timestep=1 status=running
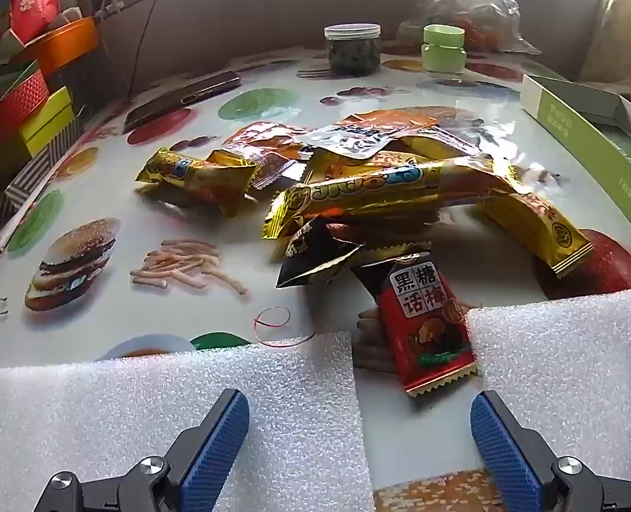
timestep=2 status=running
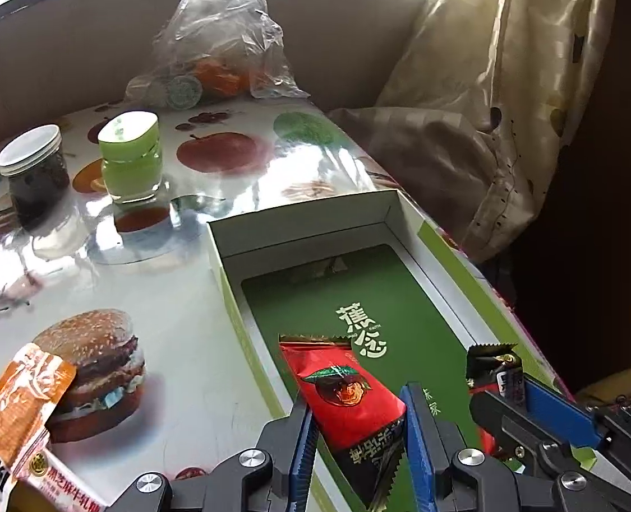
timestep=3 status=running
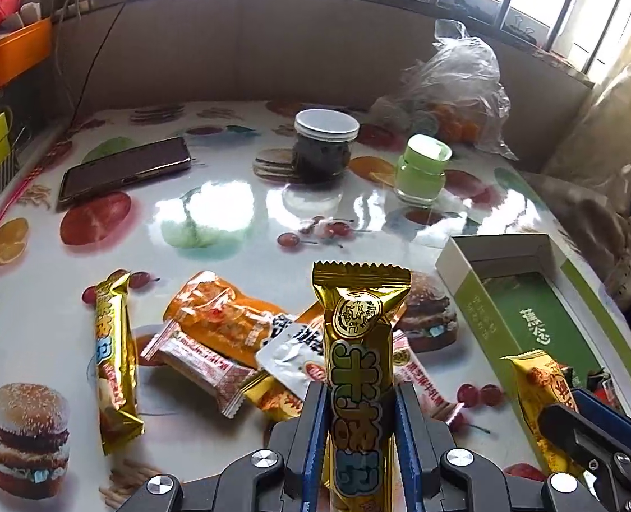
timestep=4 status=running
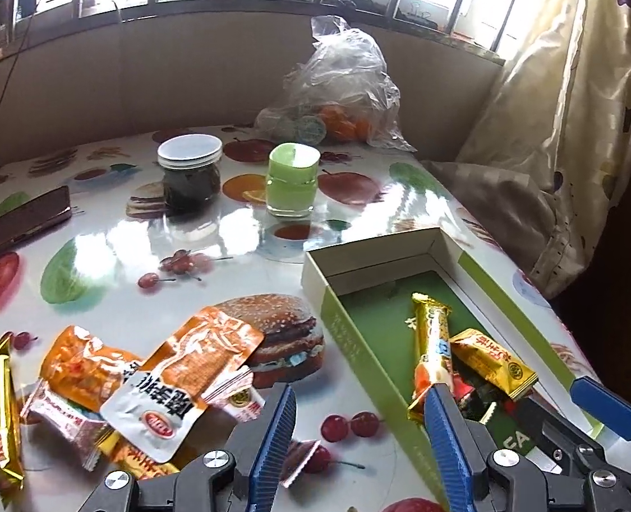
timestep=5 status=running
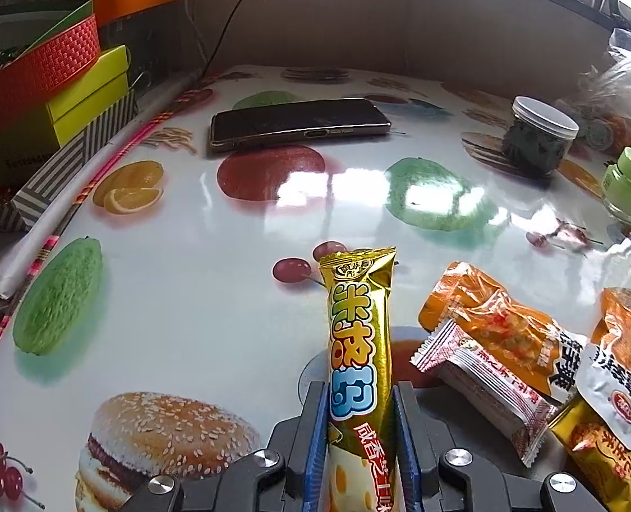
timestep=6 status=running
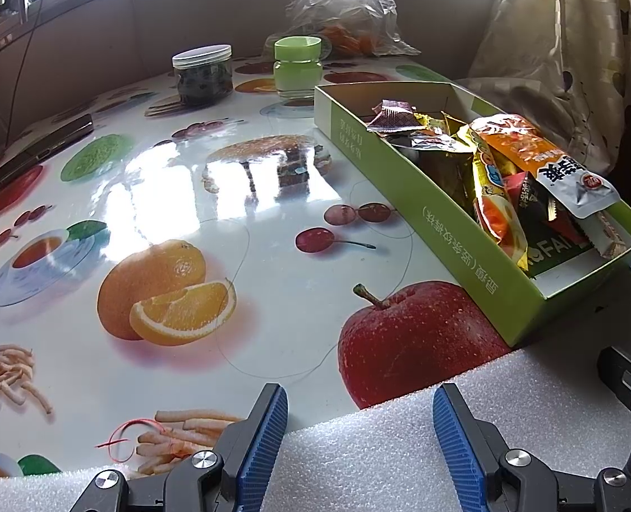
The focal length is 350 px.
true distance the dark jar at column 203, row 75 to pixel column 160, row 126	3.2 inches
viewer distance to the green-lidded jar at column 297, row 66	13.2 inches
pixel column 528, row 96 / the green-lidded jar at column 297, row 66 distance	19.5 inches
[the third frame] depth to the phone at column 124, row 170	13.6 inches
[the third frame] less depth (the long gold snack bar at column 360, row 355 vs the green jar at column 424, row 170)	the long gold snack bar
